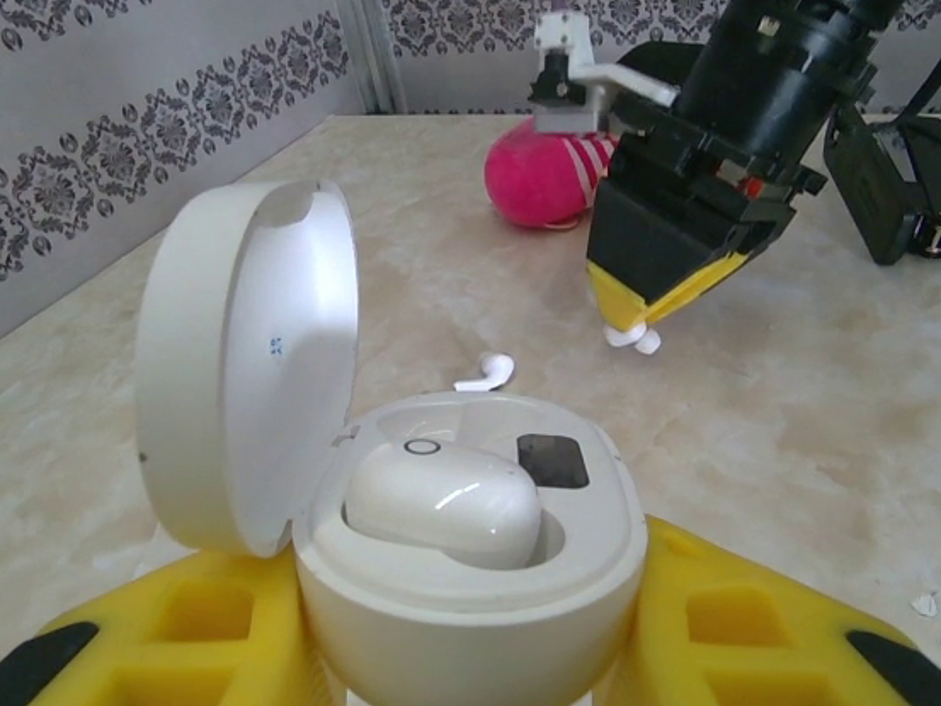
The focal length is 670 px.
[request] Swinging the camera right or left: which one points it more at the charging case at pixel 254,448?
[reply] left
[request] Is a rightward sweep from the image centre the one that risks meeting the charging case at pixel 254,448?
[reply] no
